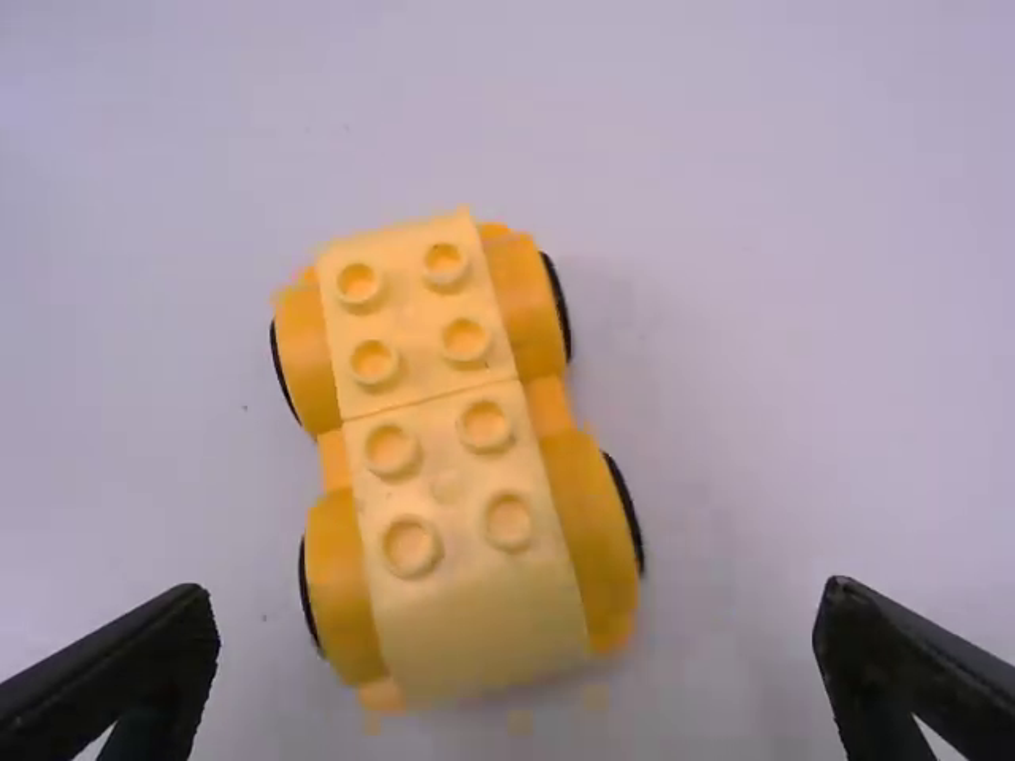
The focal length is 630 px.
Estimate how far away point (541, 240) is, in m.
0.16
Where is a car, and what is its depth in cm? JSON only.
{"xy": [459, 523], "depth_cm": 9.7}
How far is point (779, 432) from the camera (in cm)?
14.0
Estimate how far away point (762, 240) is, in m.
0.16
